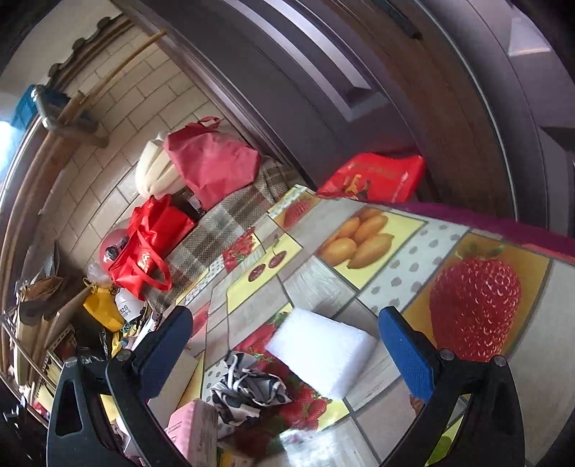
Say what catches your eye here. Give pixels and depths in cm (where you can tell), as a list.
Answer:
- pink packet (196,431)
- white foam block (321,352): 14.0 cm
- red bag (373,176): 56.8 cm
- black-and-white cloth (248,390): 14.5 cm

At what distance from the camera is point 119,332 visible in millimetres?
796

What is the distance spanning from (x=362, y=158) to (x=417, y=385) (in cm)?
69.1

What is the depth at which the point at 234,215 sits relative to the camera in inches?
27.64

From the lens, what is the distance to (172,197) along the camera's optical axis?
2.604ft

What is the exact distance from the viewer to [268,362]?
19.5 centimetres

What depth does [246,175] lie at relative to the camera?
0.650 metres

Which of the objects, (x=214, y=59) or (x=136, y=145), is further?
(x=136, y=145)

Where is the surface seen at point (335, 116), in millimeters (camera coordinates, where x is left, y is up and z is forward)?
(-164, 411, 620)

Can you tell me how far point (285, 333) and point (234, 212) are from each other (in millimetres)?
570

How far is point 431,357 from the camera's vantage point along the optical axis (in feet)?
0.198

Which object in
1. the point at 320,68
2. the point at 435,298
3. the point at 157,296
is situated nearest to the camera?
the point at 435,298

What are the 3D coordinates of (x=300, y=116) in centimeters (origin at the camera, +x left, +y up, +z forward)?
(-5.4, 43.2, 66.7)

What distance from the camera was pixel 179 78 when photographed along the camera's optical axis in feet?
2.704

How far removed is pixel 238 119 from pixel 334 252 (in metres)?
0.774

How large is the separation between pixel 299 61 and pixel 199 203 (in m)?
0.651

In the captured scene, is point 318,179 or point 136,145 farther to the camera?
point 136,145

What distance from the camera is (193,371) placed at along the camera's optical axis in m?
0.258
